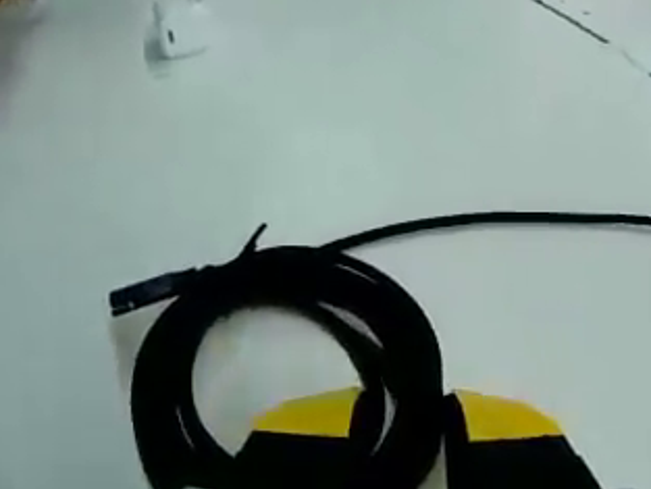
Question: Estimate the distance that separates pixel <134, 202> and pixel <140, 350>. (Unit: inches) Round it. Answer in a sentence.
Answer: The actual distance between pixel <134, 202> and pixel <140, 350> is close to 3 inches.

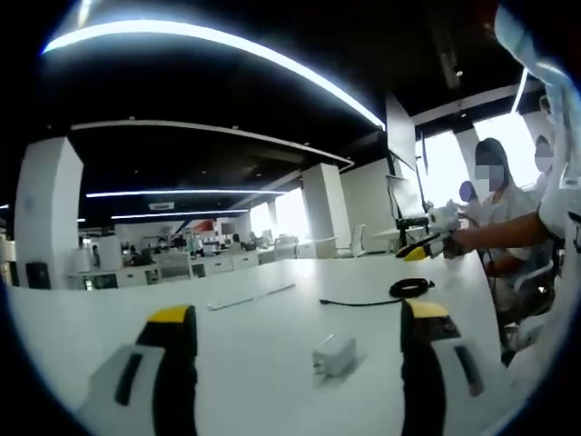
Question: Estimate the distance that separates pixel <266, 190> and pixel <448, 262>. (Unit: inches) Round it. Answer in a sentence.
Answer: The actual distance between pixel <266, 190> and pixel <448, 262> is close to 243 inches.

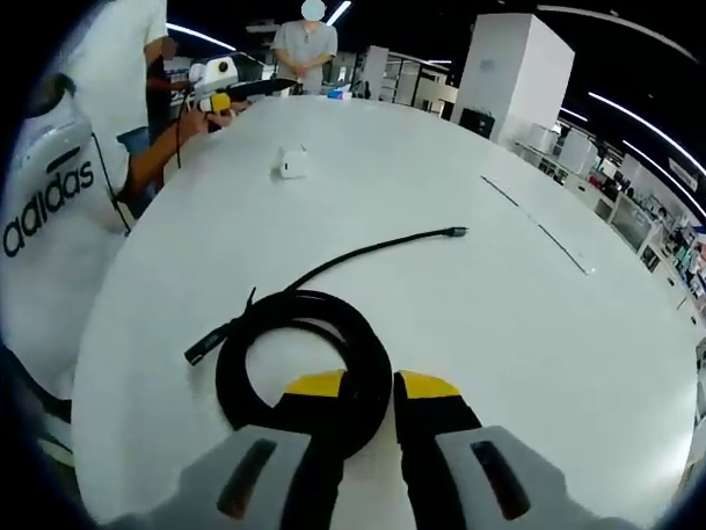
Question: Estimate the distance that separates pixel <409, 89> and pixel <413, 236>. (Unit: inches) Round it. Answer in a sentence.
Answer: The actual distance between pixel <409, 89> and pixel <413, 236> is close to 280 inches.

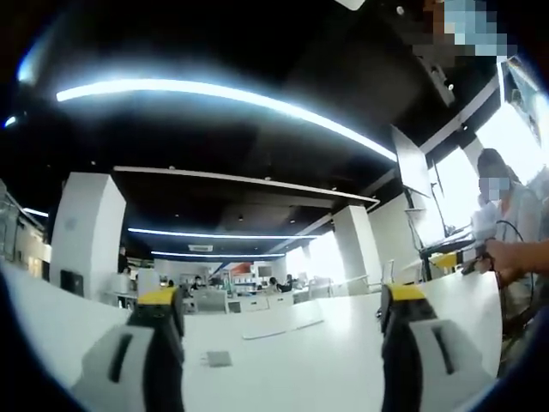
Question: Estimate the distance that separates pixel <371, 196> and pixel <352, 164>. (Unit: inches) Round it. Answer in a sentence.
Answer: The actual distance between pixel <371, 196> and pixel <352, 164> is close to 72 inches.

